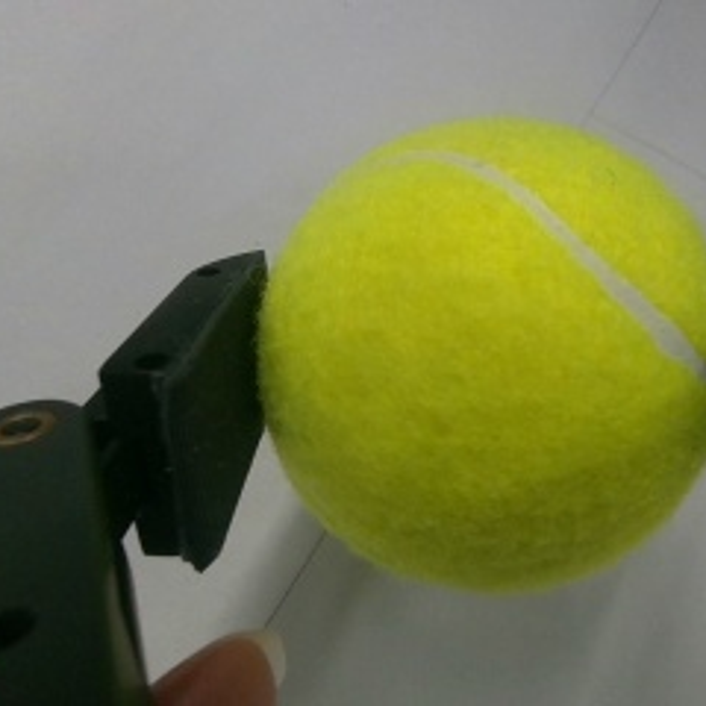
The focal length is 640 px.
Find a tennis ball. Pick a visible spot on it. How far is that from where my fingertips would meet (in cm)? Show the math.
Where the fingertips would meet: pixel (469, 325), depth ≈ 10.8 cm
Tennis ball: pixel (495, 327), depth ≈ 7.8 cm
Ahead = object depth − fingertip depth = 7.8 − 10.8 = -3.0 cm
Right of the fingertips ≈ 0.2 cm
Down from the fingertips ≈ 0.2 cm
Total distance = √(ahead² + right² + down²) = √((-3.0)² + 0.2² + 0.2²) = 3.0 cm
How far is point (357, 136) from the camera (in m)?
0.178
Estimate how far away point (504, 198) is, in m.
0.082
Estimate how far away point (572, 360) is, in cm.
7.9
